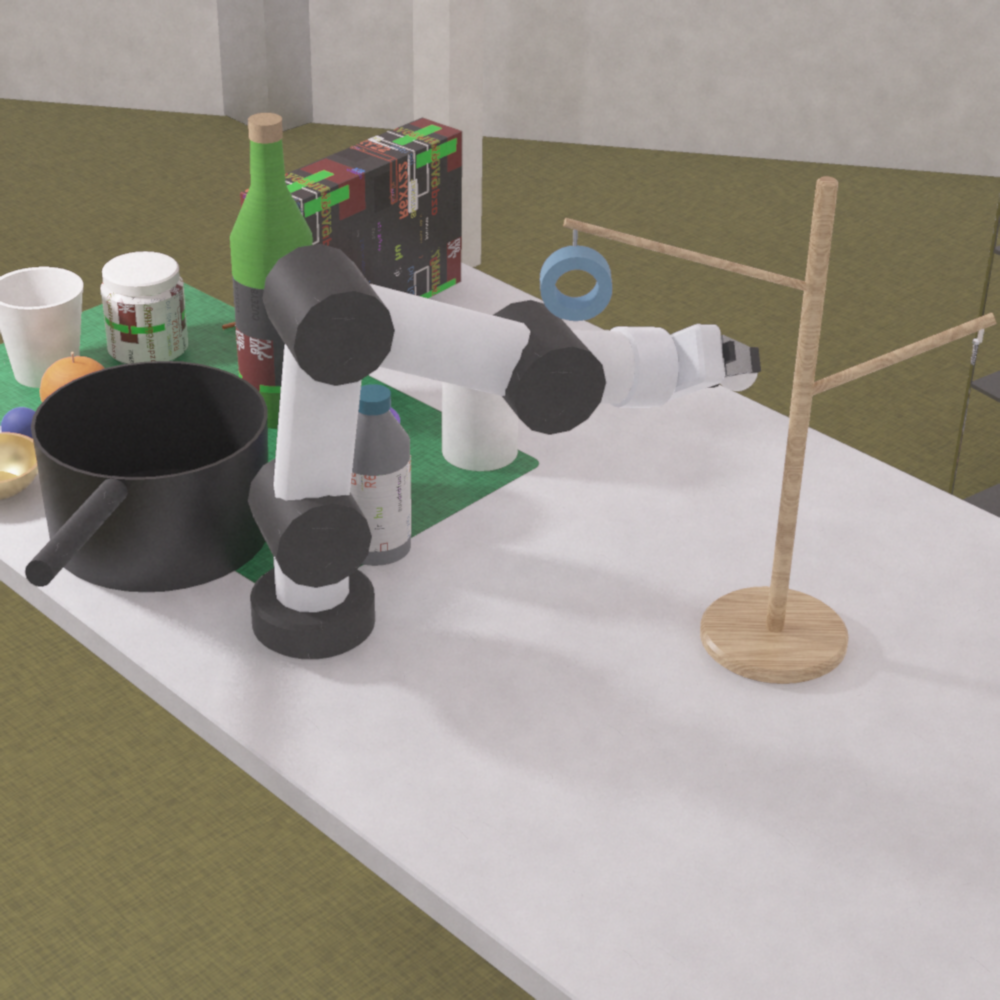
| depth diff the jar near (144, 308) - the bottle near (382, 476) | 0.30 m |
| farther of the pot near (149, 441) and the surface at (871, 950) | the pot near (149, 441) |
| the surface at (287, 530) depth value | 1.47 m |
| proximity winner the surface at (768, 905) vs the surface at (775, 27) | the surface at (768, 905) |
| the surface at (2, 78) rearward offset from the surface at (93, 289) | 0.88 m |
| the surface at (823, 385) depth (from camera) | 1.44 m |
